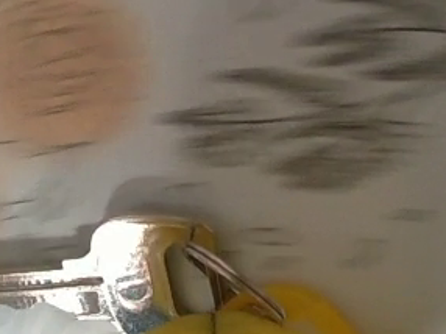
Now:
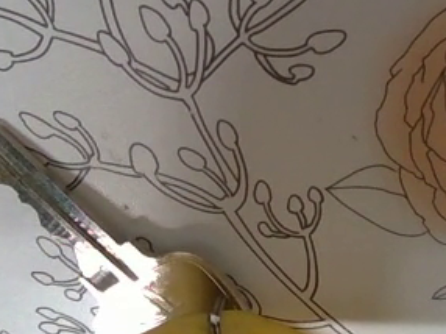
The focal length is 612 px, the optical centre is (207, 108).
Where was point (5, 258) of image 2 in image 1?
out of view
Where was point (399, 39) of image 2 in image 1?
out of view
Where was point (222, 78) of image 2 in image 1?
out of view
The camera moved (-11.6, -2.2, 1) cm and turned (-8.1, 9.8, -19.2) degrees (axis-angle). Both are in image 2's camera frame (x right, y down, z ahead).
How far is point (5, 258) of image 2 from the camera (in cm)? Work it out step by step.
Match in image 1: out of view, so can't triangulate
Depth by eye ≈ 10.4 cm
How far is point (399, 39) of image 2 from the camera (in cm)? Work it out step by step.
Match in image 1: out of view, so can't triangulate
Depth by eye ≈ 8.2 cm
